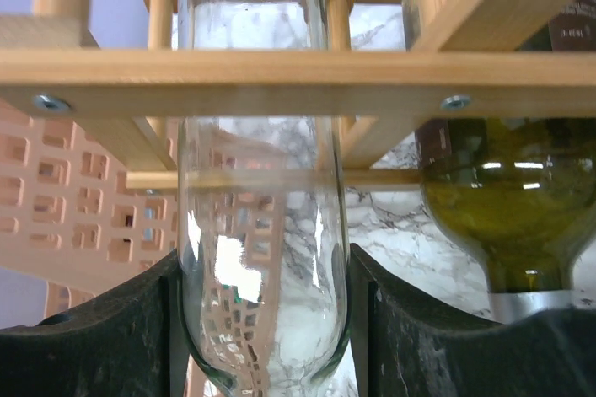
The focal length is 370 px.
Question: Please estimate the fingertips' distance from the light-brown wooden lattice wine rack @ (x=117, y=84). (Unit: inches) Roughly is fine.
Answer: Approx. 3 in.

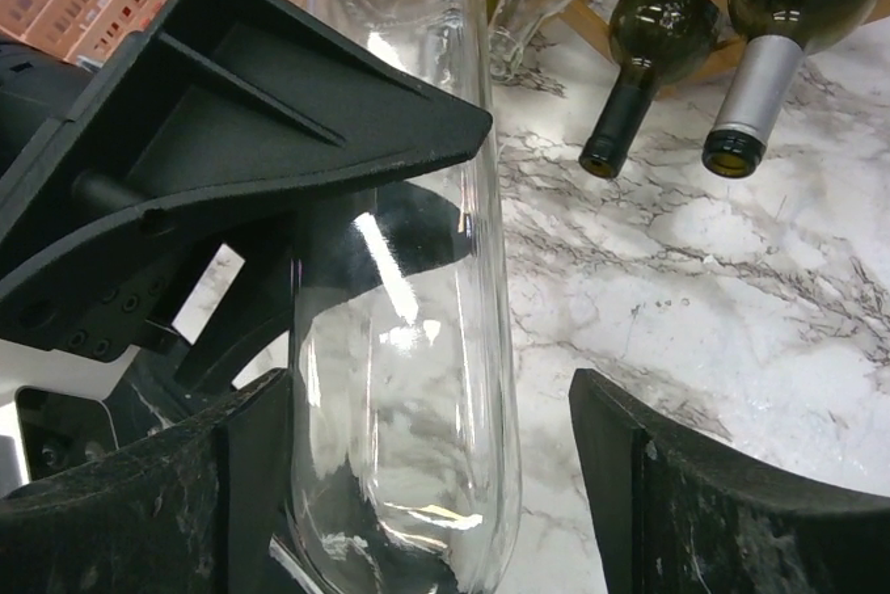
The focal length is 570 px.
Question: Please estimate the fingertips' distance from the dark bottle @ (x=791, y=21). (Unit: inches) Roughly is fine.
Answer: Approx. 11 in.

